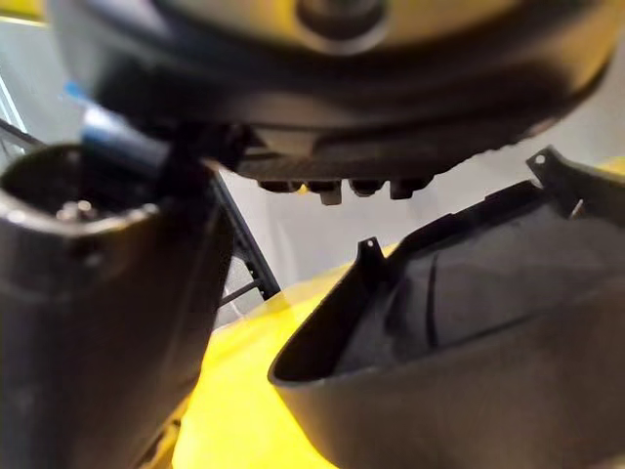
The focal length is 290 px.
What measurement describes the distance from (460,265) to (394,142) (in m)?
0.17

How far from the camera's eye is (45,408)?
0.04 m

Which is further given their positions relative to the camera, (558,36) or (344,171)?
(344,171)

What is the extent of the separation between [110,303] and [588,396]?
9.5cm

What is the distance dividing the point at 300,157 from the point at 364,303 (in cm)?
15.5

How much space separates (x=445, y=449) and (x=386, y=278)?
16.0 cm

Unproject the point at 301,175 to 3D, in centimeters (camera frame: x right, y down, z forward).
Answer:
(-0.5, -1.7, 7.9)

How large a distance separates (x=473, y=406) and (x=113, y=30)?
100 millimetres

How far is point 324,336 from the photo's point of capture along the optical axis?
6.25 inches

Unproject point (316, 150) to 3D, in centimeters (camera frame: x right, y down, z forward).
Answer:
(0.0, -2.0, 6.6)

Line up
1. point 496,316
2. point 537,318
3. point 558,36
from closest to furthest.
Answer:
point 558,36
point 537,318
point 496,316

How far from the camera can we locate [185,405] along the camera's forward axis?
72mm

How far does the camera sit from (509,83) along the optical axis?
0.05 metres

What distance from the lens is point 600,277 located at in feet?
0.42

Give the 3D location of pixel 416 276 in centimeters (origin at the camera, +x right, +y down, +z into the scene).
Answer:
(7.3, 2.7, 22.1)

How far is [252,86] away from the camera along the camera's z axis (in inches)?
1.92

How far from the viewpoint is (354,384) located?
3.26 inches

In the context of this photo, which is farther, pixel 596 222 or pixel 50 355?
pixel 596 222

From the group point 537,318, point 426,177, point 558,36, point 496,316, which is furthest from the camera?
point 496,316

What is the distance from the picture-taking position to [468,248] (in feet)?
0.72

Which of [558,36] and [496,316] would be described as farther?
[496,316]

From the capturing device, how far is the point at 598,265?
0.446 ft

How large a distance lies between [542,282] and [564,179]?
0.10 meters
